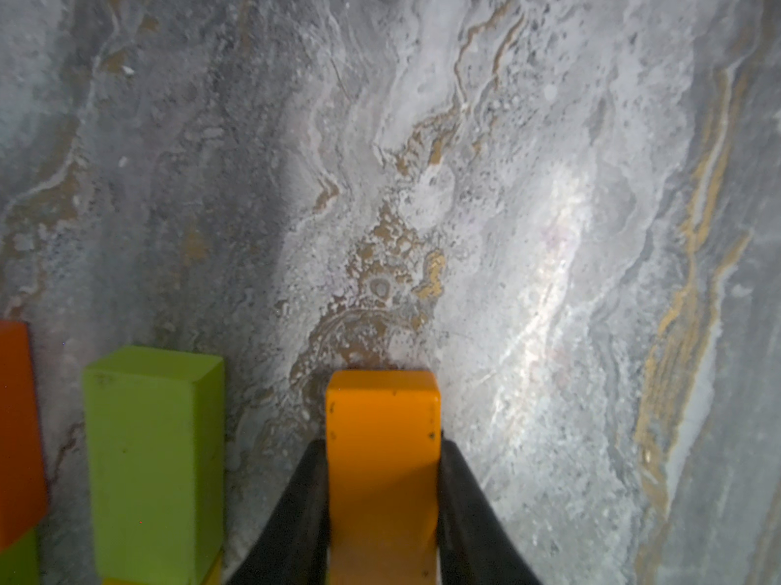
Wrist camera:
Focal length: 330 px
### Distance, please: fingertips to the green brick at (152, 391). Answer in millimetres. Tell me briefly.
64 millimetres away.

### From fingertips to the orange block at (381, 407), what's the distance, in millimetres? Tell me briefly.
Something like 26 millimetres.

